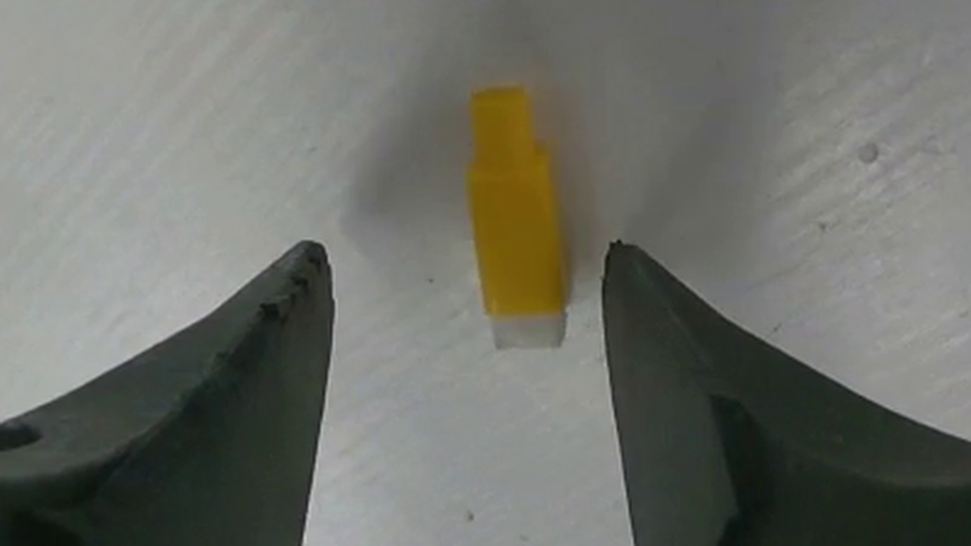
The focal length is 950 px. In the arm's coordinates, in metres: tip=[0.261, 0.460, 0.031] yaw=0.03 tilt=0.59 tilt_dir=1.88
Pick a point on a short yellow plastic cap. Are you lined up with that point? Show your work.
Short yellow plastic cap: at (515, 222)
Going straight down, the gripper lands at: (468, 261)
Gap right in the picture ≈ 0.008 m
Gap up in the picture ≈ 0.008 m
Picture right, in the arm's axes = (cos(yaw), sin(yaw)) = (cos(0.03), sin(0.03)) = (1.000, 0.030)
Picture up, in the arm's axes = (-sin(yaw), cos(yaw)) = (-0.030, 1.000)
Move = gap right × picture right + gap up × picture up = 0.008 × (1.000, 0.030) + 0.008 × (-0.030, 1.000) = (0.008, 0.008) m
Target = tip + move = (0.261, 0.460) + (0.008, 0.008) = (0.269, 0.468) m
Distance to move = √(0.008² + 0.008²) = 0.011 m
Lined up (within 0.02 m)? 0.011 < 0.02, so yes
